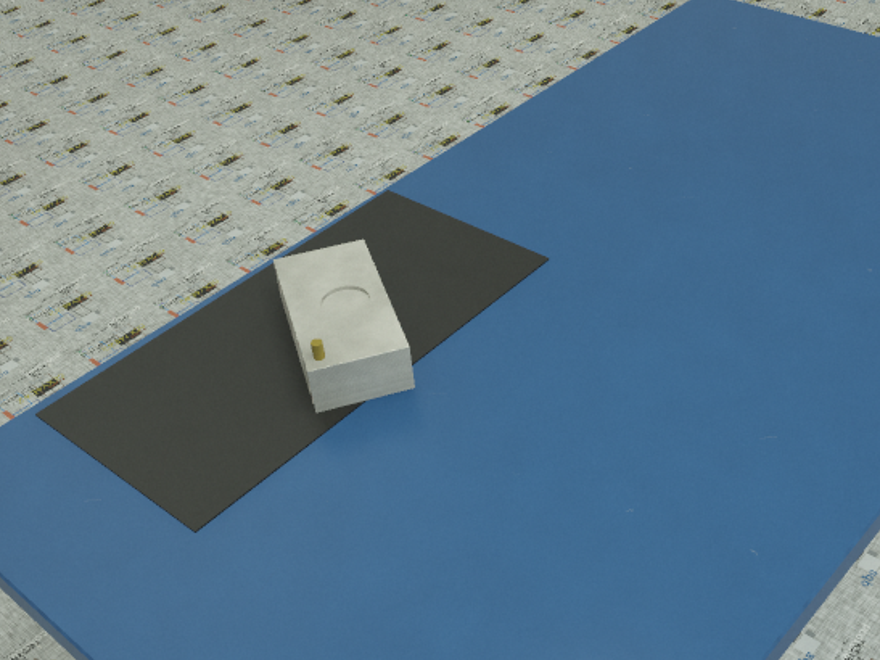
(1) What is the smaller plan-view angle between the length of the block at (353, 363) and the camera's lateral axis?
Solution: approx. 74 deg
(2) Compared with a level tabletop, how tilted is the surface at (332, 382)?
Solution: approx. 90 deg
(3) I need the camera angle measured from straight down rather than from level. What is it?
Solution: approx. 52 deg
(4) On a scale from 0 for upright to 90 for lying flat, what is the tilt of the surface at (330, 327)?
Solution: approx. 90 deg
